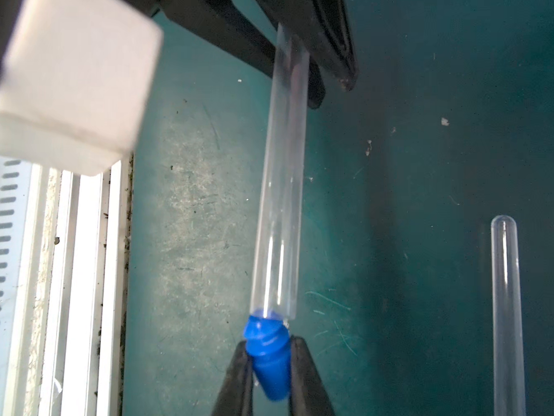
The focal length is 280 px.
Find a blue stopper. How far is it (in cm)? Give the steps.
Pixel: (269, 355)
Opposite edges: (252, 358), (289, 358)
Size in pixels = 289 - 252 = 37 px
Actual size: about 1.1 cm
Depth = focal length * actual size / size in pixels = 280 * 1.1 / 37 = 8.3 cm
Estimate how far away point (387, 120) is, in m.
0.229
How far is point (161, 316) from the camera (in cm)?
22.1
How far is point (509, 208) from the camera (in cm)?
20.3
